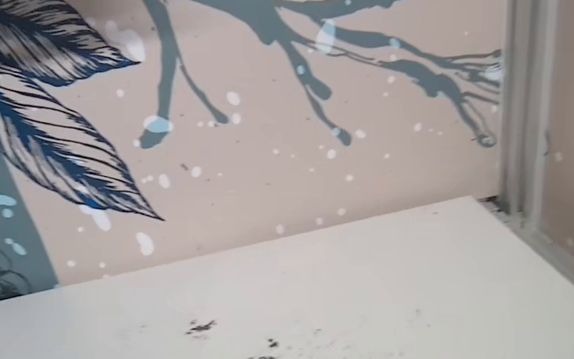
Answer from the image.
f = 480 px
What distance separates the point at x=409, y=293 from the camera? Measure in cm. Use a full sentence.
The point at x=409, y=293 is at a depth of 43.4 centimeters.
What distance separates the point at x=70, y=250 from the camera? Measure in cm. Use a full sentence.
The point at x=70, y=250 is at a depth of 57.5 centimeters.
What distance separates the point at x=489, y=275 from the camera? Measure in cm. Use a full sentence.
The point at x=489, y=275 is at a depth of 43.8 centimeters.
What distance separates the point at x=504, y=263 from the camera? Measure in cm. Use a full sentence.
The point at x=504, y=263 is at a depth of 45.0 centimeters.
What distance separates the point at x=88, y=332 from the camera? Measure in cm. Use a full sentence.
The point at x=88, y=332 is at a depth of 46.8 centimeters.
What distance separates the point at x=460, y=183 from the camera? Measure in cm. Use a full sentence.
The point at x=460, y=183 is at a depth of 60.1 centimeters.
